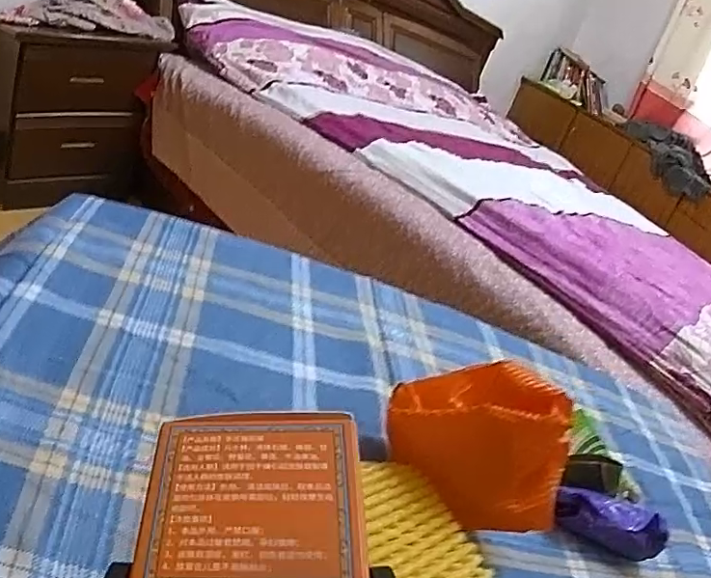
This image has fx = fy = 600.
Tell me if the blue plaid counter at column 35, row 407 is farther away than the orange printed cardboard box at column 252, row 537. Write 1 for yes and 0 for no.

1

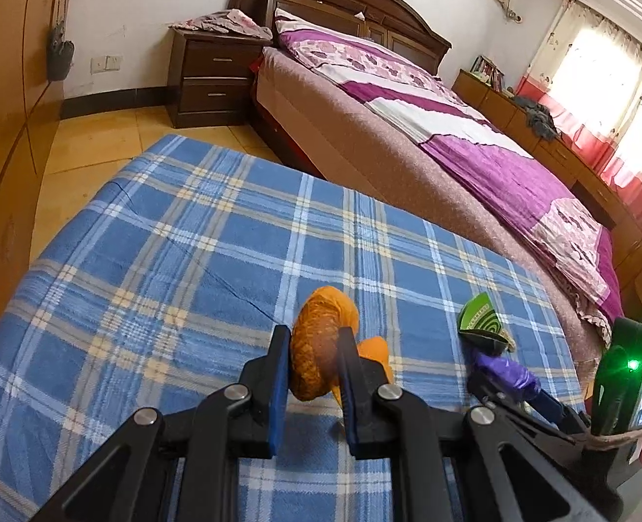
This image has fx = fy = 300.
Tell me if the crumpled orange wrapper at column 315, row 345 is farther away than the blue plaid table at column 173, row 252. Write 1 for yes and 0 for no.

0

